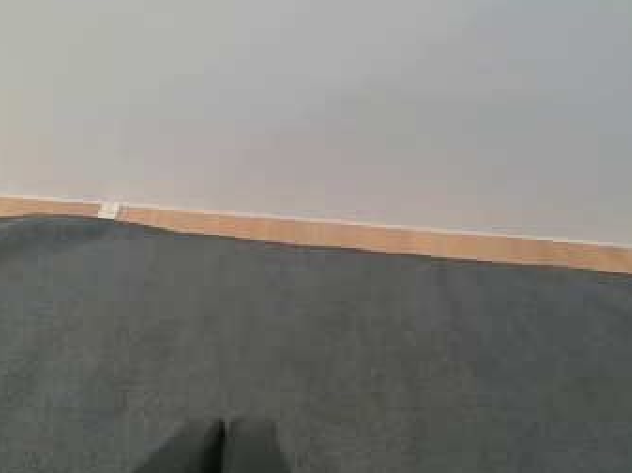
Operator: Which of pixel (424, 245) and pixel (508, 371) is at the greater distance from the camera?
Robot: pixel (424, 245)
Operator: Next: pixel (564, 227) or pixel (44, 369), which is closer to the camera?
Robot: pixel (44, 369)
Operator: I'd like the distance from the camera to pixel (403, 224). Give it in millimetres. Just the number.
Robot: 492
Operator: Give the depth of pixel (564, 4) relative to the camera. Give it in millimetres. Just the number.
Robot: 418
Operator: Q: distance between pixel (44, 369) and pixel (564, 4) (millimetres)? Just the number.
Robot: 337
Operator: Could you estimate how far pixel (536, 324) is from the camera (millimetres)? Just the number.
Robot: 398
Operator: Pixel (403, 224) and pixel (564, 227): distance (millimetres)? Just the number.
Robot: 106
